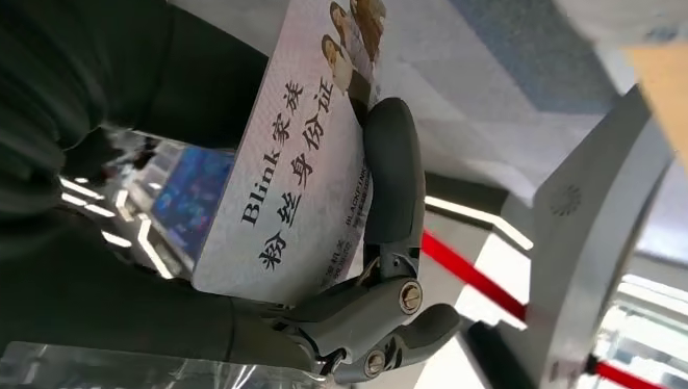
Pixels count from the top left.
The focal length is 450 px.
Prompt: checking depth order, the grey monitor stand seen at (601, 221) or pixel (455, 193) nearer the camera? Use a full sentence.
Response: Of the grey monitor stand seen at (601, 221) and pixel (455, 193), nearest the camera position is the grey monitor stand seen at (601, 221).

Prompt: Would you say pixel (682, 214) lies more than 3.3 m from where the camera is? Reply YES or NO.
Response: NO.

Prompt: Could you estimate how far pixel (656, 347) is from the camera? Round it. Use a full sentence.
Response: In camera coordinates, pixel (656, 347) has a depth of 3.3 m.

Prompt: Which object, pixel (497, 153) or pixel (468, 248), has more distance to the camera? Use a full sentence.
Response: Out of pixel (497, 153) and pixel (468, 248), the one further from the camera is pixel (468, 248).

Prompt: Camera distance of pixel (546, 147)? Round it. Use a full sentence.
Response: The camera sees pixel (546, 147) at a depth of 2.3 m.

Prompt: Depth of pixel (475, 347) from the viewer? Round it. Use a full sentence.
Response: The distance between the lens and pixel (475, 347) is 1.1 m.

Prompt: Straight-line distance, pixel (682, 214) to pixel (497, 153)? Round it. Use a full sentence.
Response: In the real scene, pixel (682, 214) and pixel (497, 153) are separated by 1.1 m, point to point.

